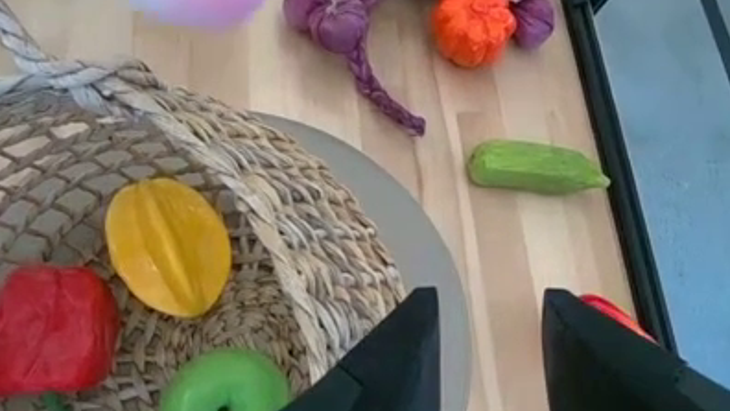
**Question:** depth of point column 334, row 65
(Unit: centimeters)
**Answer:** 54.9 cm

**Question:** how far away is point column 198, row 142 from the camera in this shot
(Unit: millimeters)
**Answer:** 251 mm

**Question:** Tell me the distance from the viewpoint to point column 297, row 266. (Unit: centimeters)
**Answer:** 23.8 cm

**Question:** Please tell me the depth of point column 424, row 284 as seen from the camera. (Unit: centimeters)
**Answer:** 49.0 cm

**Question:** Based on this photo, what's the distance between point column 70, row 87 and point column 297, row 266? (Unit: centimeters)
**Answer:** 11.5 cm

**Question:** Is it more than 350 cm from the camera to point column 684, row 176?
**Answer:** no

